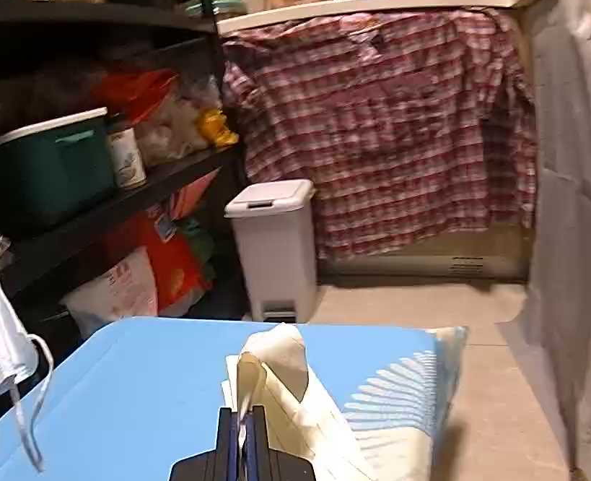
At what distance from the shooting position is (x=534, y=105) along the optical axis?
37.94 inches

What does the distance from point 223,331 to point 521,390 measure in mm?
649

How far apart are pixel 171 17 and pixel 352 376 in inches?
34.55

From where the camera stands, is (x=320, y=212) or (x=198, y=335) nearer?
(x=198, y=335)

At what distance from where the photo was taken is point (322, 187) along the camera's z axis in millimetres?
1228

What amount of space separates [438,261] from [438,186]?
258mm

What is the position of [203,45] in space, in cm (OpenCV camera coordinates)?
(-24.2, -56.5, 116.7)

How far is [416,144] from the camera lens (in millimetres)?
1131

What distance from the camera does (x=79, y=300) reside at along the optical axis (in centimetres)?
68.2

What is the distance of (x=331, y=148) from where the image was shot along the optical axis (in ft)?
3.908

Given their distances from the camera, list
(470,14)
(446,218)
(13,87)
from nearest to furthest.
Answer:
1. (13,87)
2. (470,14)
3. (446,218)

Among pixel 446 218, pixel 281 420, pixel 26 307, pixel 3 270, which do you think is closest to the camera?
pixel 281 420

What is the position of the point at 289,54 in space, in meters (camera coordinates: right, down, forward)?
(-0.004, -0.503, 1.125)

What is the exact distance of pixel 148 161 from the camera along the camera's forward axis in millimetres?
959

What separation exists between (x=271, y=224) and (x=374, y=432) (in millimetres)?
755

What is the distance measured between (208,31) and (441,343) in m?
1.002

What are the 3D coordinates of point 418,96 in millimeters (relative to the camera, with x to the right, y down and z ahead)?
(324, -380, 1086)

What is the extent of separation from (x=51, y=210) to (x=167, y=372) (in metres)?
0.329

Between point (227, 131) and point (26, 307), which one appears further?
point (227, 131)

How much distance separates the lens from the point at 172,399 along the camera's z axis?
43.9 centimetres

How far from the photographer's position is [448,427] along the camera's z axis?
75.0 centimetres

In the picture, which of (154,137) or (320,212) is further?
(320,212)

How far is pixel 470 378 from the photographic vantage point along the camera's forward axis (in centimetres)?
87.6
